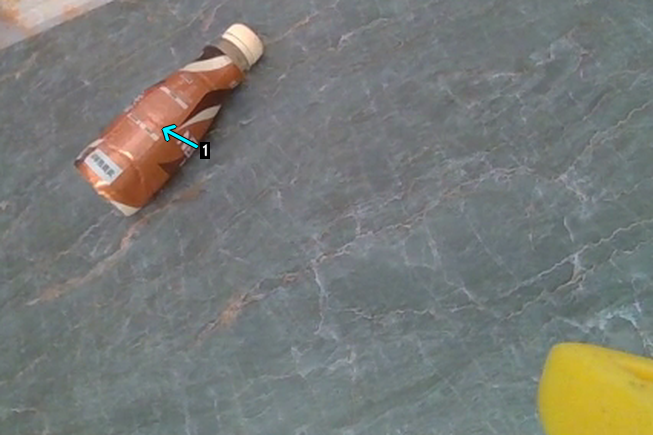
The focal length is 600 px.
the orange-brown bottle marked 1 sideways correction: left 0.052 metres
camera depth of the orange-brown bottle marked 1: 0.418 metres
